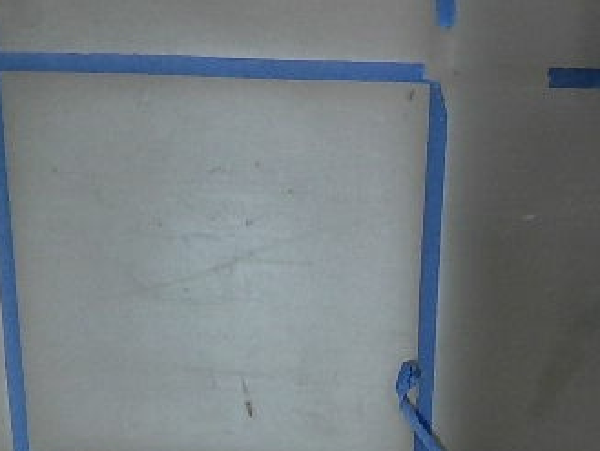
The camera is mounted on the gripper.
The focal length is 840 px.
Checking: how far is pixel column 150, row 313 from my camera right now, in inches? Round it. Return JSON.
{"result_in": 19}

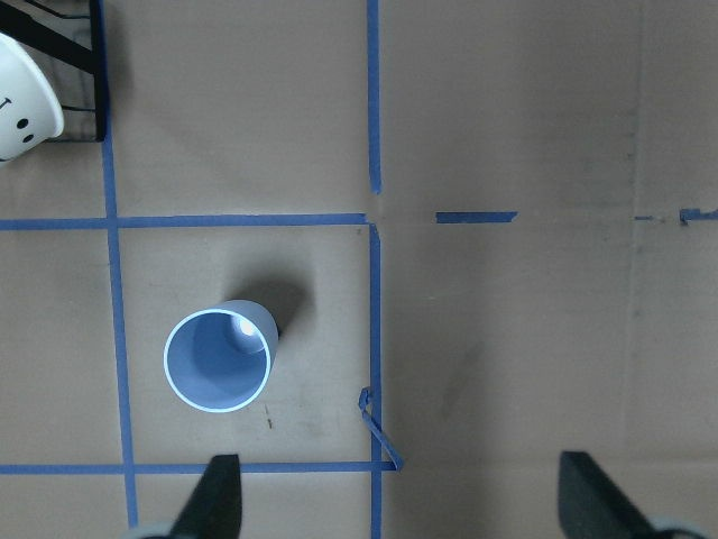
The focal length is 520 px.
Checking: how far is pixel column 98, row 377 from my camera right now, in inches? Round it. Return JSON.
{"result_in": 19}

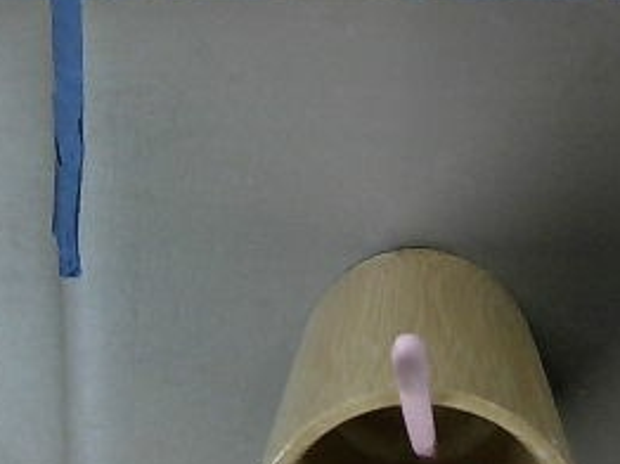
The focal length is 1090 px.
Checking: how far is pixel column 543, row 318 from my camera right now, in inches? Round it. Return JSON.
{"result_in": 15}

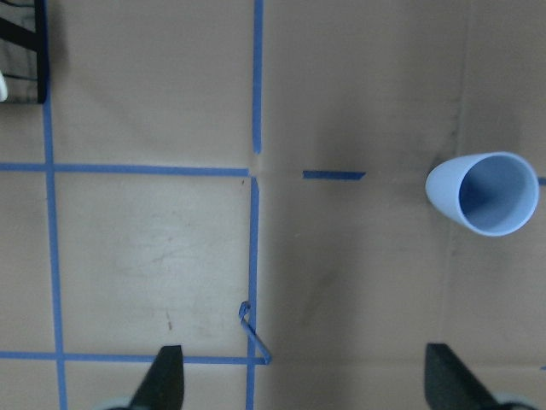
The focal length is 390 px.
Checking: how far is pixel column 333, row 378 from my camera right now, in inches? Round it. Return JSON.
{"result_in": 20}

